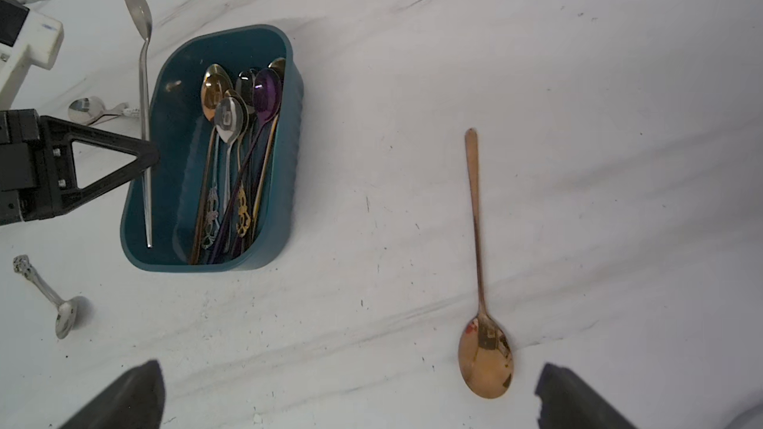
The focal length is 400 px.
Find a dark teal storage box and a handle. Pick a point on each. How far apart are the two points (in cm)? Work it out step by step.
Dark teal storage box: pixel (248, 47), depth ≈ 44.8 cm
Handle: pixel (471, 132), depth ≈ 37.9 cm
Offset in the image plane ≈ 25.1 cm
Depth offset = 44.8 - 37.9 = 6.9 cm
Distance = sqrt(offset in the image plane^2 + depth offset^2) = sqrt(25.1^2 + 6.9^2) = 26.0 cm
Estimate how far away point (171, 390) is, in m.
0.38
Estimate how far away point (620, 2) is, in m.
0.38
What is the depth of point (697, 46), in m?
0.35
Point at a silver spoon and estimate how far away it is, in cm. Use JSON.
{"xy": [67, 306], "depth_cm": 43.6}
